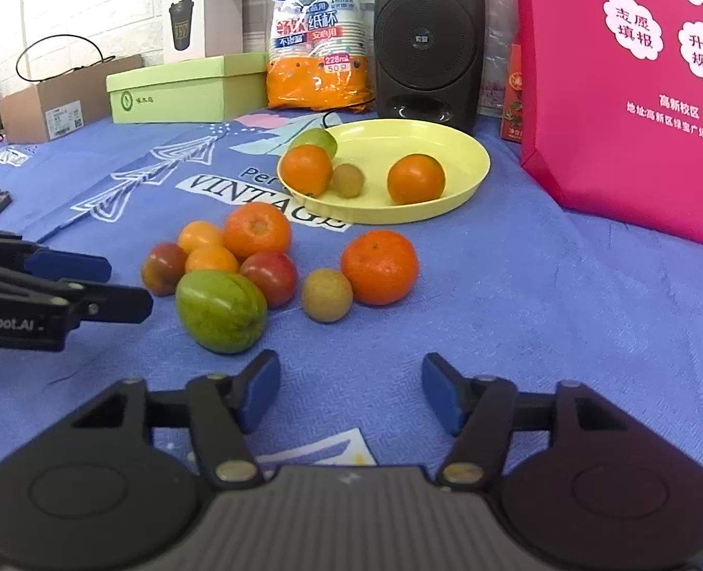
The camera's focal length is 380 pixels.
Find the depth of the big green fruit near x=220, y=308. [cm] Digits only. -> 17.1
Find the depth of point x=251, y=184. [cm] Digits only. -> 34.2
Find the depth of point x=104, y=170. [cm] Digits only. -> 39.1
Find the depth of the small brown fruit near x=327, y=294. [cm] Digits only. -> 19.4
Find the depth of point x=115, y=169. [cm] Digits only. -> 38.8
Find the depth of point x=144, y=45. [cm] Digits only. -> 65.4
